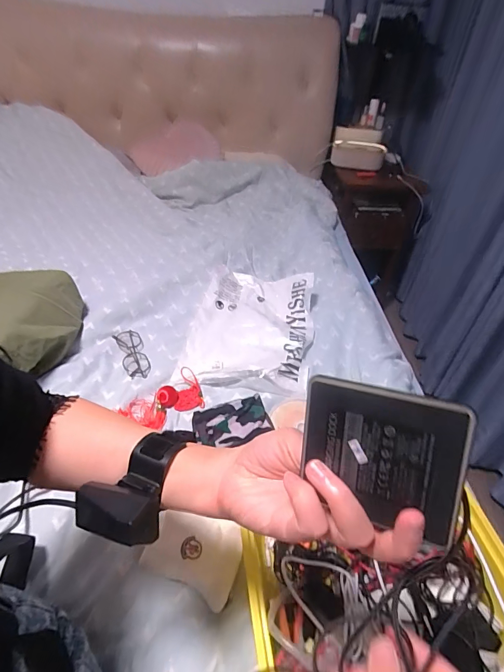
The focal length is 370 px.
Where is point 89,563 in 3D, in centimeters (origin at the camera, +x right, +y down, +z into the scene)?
(-21.8, 30.6, 49.7)

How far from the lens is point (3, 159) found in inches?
56.15

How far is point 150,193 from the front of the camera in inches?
53.56

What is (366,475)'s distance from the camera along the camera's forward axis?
0.688ft

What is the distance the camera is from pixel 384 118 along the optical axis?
182.6cm

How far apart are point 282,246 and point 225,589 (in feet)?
3.184

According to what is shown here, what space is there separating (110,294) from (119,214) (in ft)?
1.676

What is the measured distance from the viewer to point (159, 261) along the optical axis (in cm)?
111.9

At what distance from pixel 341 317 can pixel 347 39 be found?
1.328 metres

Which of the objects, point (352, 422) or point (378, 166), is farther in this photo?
point (378, 166)

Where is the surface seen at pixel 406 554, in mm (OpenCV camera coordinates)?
(80, 114, 192)

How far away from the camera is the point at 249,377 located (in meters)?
0.720

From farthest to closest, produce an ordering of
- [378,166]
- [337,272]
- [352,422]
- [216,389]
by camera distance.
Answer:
[378,166] → [337,272] → [216,389] → [352,422]

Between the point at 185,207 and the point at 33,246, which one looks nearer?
the point at 33,246

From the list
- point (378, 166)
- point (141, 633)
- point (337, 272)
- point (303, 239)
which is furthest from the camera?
point (378, 166)

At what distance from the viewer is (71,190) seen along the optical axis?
135.6 centimetres

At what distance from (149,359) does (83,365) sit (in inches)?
4.98

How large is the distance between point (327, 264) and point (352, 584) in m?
0.805

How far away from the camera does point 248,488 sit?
0.841ft

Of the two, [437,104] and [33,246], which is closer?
[33,246]

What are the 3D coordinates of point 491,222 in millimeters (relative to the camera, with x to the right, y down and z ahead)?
(973, -464, 1502)

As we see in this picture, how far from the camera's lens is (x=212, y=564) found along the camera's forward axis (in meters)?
0.477

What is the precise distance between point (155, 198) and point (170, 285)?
0.567 m
